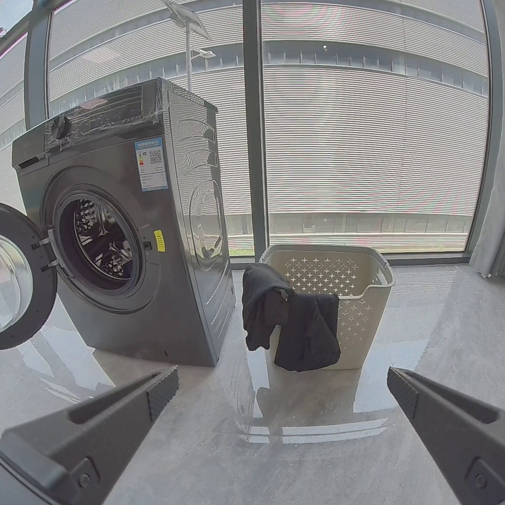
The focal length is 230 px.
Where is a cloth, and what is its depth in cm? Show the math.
Pixel: (307, 318)
Endpoints: (242, 317), (337, 317)
Apparent size = 337 - 242 = 95 px
Actual size: about 24.5 cm
Distance from the camera = focal length * actual size / apparent size = 230 * 24.5 / 95 = 59.3 cm
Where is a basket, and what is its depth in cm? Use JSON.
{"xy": [356, 274], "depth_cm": 78.4}
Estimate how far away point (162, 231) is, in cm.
48.8
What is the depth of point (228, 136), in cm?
105.9
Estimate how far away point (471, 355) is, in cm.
67.0
